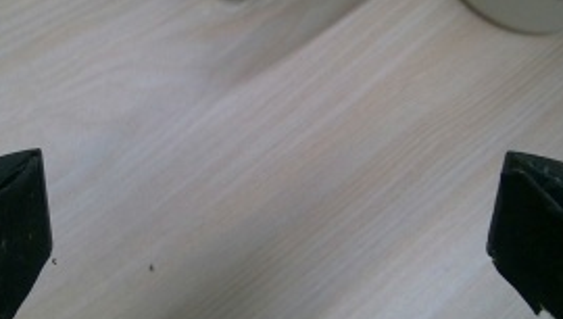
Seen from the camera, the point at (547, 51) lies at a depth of 8.8 in.
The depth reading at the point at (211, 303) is 6.3 in.
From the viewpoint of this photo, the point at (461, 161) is 7.7 in away.
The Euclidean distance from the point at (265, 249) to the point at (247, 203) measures 0.7 in.
